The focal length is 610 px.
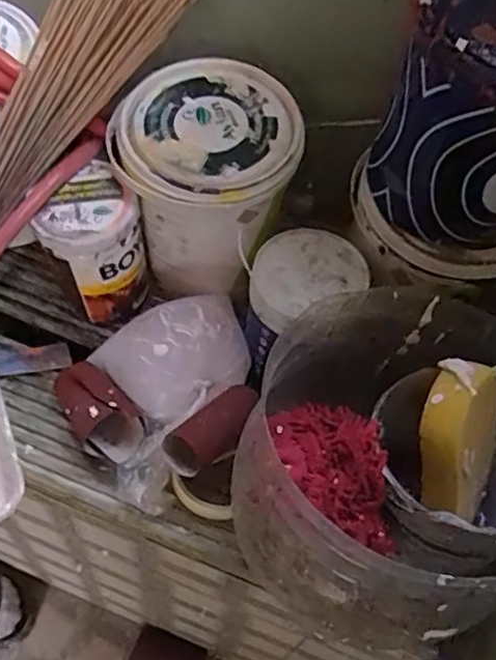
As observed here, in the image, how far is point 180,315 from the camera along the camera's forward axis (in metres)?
0.582

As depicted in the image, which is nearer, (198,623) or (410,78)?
(410,78)

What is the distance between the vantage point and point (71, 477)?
1.909ft

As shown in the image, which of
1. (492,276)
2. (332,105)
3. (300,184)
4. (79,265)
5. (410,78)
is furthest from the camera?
(300,184)

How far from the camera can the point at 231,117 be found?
0.600 metres

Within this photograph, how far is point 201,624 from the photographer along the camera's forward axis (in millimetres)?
790

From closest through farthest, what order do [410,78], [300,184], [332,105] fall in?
[410,78]
[332,105]
[300,184]

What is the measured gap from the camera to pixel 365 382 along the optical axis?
1.857 feet

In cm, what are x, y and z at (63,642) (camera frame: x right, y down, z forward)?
(-30.1, 51.1, 94.2)

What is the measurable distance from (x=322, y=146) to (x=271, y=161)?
0.168 meters

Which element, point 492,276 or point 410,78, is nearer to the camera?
point 410,78

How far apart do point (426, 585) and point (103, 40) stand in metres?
0.503

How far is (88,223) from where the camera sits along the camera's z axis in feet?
1.900

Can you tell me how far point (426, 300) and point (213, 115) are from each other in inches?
10.77

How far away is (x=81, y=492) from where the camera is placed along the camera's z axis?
57.7 centimetres

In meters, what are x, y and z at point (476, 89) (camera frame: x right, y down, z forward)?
(0.144, -0.150, 0.404)

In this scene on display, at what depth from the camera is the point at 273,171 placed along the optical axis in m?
0.578

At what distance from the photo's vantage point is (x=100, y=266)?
60.3 centimetres

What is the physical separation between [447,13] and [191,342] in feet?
1.048

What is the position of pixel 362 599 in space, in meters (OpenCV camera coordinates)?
(0.077, 0.182, 0.398)

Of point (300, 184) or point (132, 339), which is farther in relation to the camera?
point (300, 184)

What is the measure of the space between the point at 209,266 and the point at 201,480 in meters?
0.220

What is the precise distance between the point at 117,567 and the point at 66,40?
559mm
